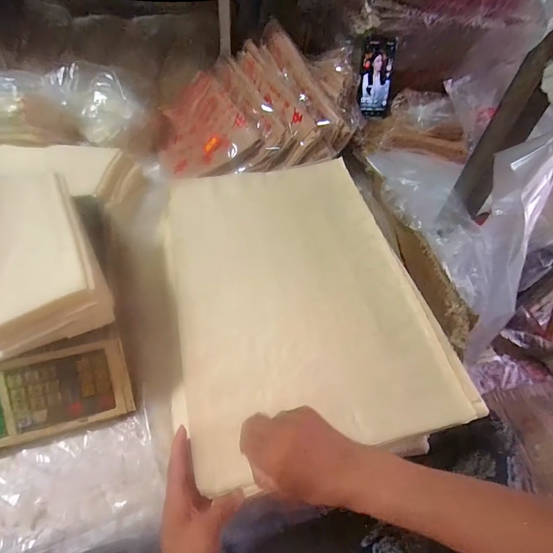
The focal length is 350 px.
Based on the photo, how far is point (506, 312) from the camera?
1.572ft

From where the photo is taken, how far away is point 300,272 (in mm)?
532

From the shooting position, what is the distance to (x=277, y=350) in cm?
46.0

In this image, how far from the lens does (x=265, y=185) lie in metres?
0.64

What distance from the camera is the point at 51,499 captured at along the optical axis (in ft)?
1.31

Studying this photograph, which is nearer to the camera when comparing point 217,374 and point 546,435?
point 217,374

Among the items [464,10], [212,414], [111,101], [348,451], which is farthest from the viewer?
[464,10]

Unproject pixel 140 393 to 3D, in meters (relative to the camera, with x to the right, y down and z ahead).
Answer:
(-0.179, 0.155, 0.468)

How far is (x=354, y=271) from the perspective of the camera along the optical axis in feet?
1.74

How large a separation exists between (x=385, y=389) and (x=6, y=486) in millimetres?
452

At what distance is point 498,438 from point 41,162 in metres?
0.83

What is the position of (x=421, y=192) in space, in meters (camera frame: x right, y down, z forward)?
(0.225, -0.130, 0.549)

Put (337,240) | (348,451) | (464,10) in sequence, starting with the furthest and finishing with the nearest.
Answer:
(464,10) > (337,240) > (348,451)

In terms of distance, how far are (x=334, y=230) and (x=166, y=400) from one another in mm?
355

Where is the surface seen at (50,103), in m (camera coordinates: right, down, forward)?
(-0.415, -0.318, 0.651)

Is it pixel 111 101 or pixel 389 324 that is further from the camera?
pixel 111 101

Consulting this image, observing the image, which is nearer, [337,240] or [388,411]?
[388,411]

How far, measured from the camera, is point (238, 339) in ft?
1.50

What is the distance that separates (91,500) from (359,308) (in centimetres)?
40.4

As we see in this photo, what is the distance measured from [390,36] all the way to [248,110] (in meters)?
0.35

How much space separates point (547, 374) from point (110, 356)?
3.483ft

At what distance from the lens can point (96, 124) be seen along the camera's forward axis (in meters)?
0.68

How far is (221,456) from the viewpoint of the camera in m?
0.39
